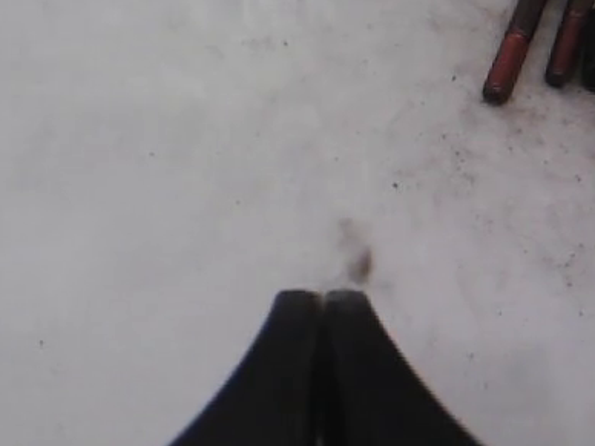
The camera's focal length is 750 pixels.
What's the distance between the spot at <302, 262> and the bolts seen at <522, 23>? Use a full sentence. Answer: The distance of the spot at <302, 262> from the bolts seen at <522, 23> is about 127 millimeters.
how far away is the bolts seen at <522, 23> from the camera in this shot
Use a full sentence. Answer: The bolts seen at <522, 23> has a depth from the camera of 269 millimeters.
Next, the distance between the spot at <321, 121> and the spot at <235, 81>. Use a full sentence. Answer: The distance of the spot at <321, 121> from the spot at <235, 81> is about 32 millimeters.
How much distance lies between the spot at <221, 55> and the spot at <275, 341>, point to point? Use a full sentence. Answer: The real-world distance between the spot at <221, 55> and the spot at <275, 341> is approximately 171 millimeters.
What's the camera's distance to the spot at <235, 81>? Use a full sentence. Answer: In camera coordinates, the spot at <235, 81> has a depth of 248 millimeters.
Is the spot at <221, 55> farther from the camera than the spot at <141, 402>? Yes or no? Answer: Yes
Under 50 millimeters from the camera, the spot at <275, 341>? Yes or no? Answer: No
What depth would a depth sensor at the camera report for the spot at <583, 226>? Use a full sentence. Answer: From where the picture was taken, the spot at <583, 226> is about 237 millimeters away.
